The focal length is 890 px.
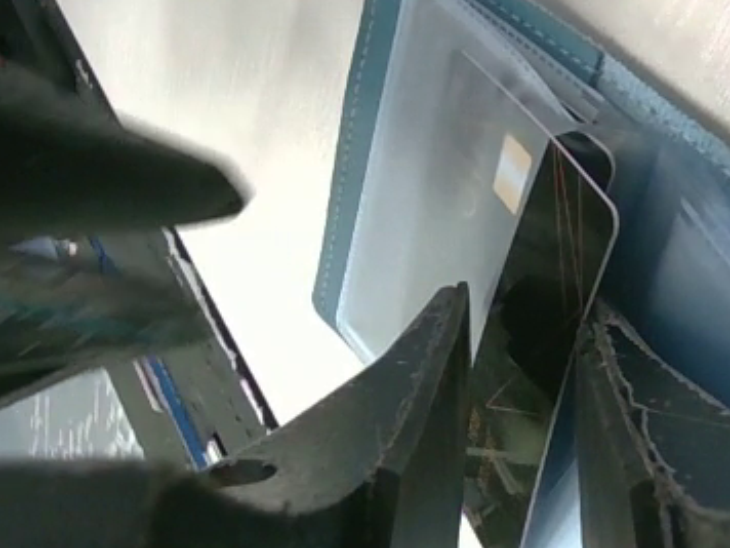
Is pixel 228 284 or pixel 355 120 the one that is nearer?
pixel 355 120

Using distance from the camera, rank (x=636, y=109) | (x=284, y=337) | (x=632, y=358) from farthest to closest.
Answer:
1. (x=284, y=337)
2. (x=636, y=109)
3. (x=632, y=358)

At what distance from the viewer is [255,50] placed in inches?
9.65

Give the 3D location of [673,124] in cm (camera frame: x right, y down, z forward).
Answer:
(4.5, -2.2, 12.4)

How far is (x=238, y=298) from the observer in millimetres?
290

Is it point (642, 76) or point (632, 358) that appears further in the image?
point (642, 76)

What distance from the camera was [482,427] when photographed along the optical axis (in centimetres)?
15.3

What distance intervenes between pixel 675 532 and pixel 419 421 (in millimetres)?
43

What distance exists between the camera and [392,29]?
6.58 inches

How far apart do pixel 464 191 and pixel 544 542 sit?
0.06 metres

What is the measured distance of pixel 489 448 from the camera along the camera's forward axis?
0.15 meters

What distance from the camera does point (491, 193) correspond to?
0.15m

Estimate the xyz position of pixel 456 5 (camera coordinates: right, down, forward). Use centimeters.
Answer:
(1.6, -4.6, 15.0)

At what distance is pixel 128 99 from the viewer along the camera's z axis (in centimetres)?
34.4

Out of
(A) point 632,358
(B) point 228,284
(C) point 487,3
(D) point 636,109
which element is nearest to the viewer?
(A) point 632,358

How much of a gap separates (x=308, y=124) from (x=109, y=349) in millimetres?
86

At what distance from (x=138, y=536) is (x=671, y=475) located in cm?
4.9

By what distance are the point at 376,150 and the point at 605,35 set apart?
6.0 centimetres

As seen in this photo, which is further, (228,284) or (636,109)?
(228,284)

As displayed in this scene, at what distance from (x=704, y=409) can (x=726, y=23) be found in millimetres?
58

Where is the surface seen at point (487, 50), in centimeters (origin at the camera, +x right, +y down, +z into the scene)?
(2.0, -3.7, 14.4)

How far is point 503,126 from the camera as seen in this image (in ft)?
0.46

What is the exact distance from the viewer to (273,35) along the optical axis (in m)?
0.23
